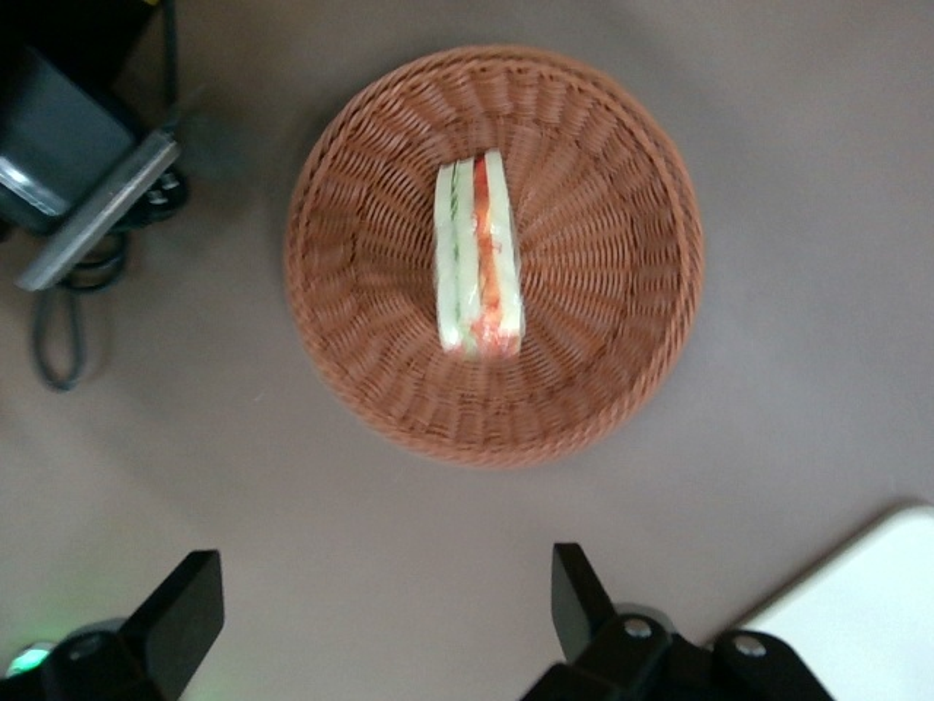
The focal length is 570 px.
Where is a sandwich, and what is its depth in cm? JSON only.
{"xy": [480, 257], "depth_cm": 36.8}
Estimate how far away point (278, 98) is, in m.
0.430
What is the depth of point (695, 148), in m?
0.421
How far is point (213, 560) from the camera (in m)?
0.138
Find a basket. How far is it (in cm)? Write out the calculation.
Location: (613, 190)
Endpoints: (493, 47), (493, 465)
Apparent size = 465 - 47 = 418 px
Actual size: about 29.5 cm
Depth = focal length * actual size / apparent size = 570 * 29.5 / 418 = 40.2 cm
